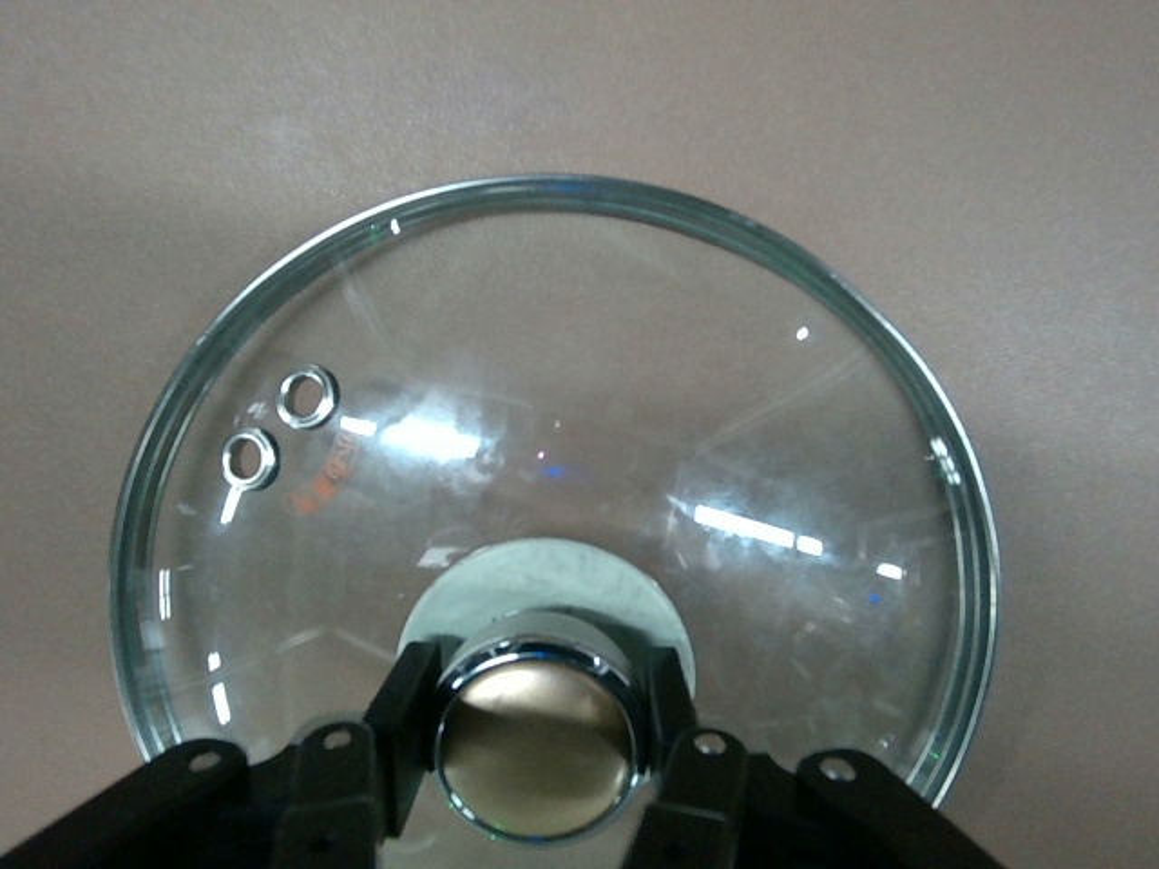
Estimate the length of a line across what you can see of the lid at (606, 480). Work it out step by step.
True size ~ 23.1 cm
Edges: (136, 453), (986, 502)
Size in pixels = sqrt((986 - 136)**2 + (502 - 453)**2) = 851 px
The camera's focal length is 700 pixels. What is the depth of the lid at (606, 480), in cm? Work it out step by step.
Depth = focal length * true size / size in pixels = 700 * 23.1 / 851 = 19.0 cm
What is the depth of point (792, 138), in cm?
18.0
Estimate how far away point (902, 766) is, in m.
0.201
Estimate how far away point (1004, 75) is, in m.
0.176
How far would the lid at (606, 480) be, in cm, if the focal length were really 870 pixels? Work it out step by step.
Depth = focal length * true size / size in pixels = 870 * 23.1 / 851 = 23.6 cm
